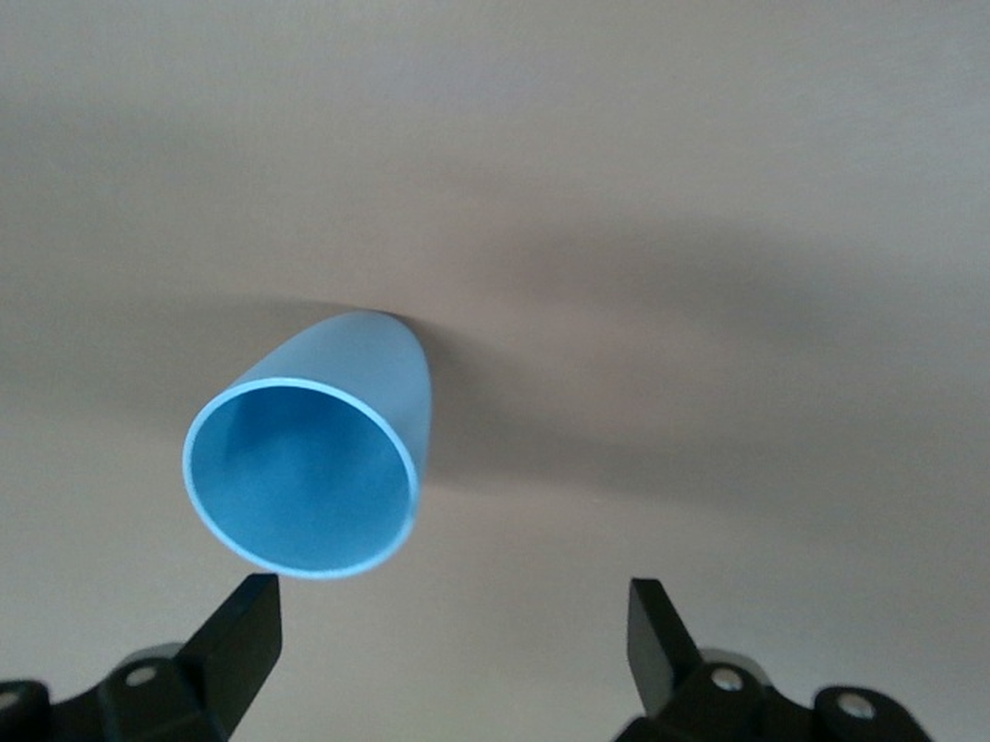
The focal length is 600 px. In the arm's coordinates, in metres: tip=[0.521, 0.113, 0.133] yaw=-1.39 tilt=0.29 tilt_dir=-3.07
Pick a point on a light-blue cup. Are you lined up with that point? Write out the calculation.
Light-blue cup: pixel (303, 459)
Going straight down, the gripper lands at: (481, 387)
Gap right in the picture: about -0.074 m
Gap up in the picture: about -0.013 m
Picture right, in the arm's axes = (cos(yaw), sin(yaw)) = (cos(-1.39), sin(-1.39)) = (0.180, -0.984)
Picture up, in the arm's axes = (-sin(yaw), cos(yaw)) = (0.984, 0.180)
Move = gap right * picture right + gap up * picture up = -0.074 * (0.180, -0.984) + (-0.013) * (0.984, 0.180) = (-0.026, 0.070) m
Target = tip + move = (0.521, 0.113) + (-0.026, 0.070) = (0.495, 0.183) m
Length of the move = sqrt((-0.026)^2 + 0.070^2) = 0.075 m
Lined up (within 0.02 m)? 0.075 >= 0.02, so no
